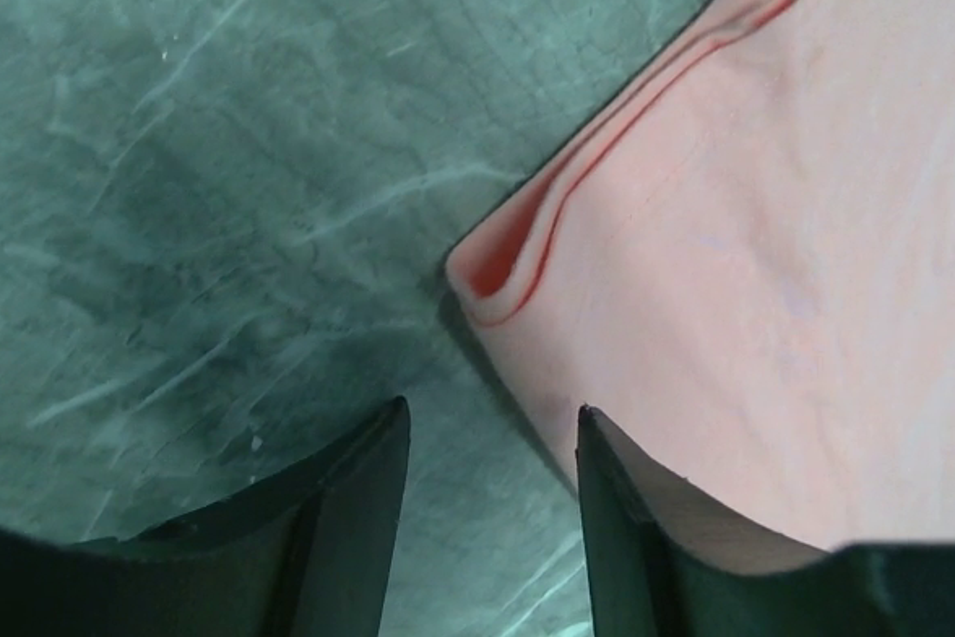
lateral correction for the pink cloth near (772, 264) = right
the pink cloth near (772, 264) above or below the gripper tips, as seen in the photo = above
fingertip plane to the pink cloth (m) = 0.078
